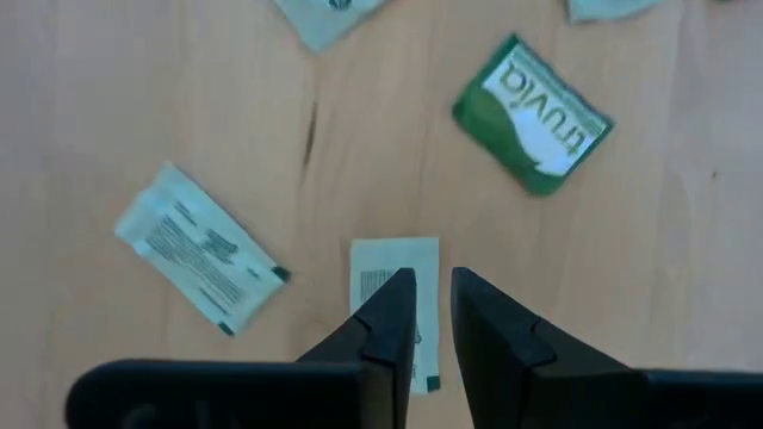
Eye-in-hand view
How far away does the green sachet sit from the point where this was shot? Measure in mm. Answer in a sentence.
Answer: Its depth is about 145 millimetres.
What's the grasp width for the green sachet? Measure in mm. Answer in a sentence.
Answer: My estimate is 52 millimetres.
